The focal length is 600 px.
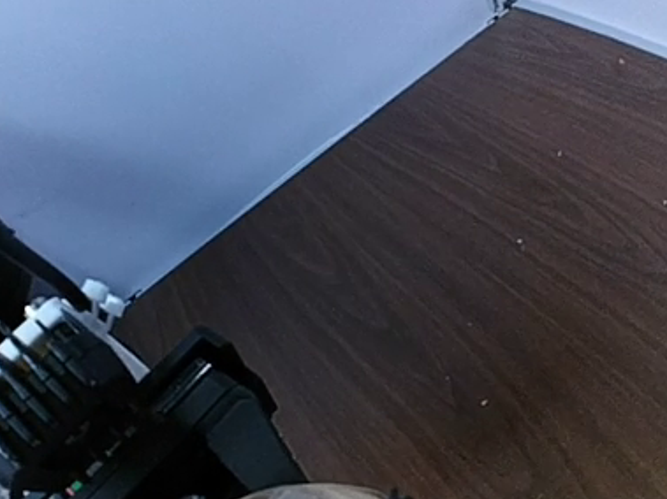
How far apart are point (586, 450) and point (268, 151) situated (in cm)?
49.9

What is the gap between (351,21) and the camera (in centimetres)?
68.8

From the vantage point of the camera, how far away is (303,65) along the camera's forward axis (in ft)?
2.25

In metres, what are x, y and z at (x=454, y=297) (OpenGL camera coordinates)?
(0.103, -0.041, -0.499)

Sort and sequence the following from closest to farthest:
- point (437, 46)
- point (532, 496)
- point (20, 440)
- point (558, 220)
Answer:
point (20, 440)
point (532, 496)
point (558, 220)
point (437, 46)

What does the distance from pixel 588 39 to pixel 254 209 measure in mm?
446

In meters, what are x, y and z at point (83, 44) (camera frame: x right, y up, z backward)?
(-0.250, 0.205, -0.540)

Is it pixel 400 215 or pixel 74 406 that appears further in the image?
pixel 400 215

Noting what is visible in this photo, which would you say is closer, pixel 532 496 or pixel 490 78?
pixel 532 496

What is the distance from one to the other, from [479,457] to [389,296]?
0.17 meters

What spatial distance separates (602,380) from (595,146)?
9.53 inches

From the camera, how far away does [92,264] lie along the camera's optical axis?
662mm

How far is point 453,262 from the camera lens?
1.718 feet

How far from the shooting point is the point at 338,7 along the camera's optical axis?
0.67 m

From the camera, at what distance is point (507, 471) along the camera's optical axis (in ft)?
1.28

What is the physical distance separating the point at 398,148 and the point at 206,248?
243 mm

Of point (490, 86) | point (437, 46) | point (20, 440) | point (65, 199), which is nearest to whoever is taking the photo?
point (20, 440)

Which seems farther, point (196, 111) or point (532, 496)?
point (196, 111)

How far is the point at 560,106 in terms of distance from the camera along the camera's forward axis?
0.59 meters

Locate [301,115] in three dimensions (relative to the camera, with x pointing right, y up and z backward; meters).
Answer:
(-0.038, 0.164, -0.716)

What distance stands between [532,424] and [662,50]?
447mm

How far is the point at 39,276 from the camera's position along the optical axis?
19.4 centimetres

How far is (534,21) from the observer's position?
0.70 metres
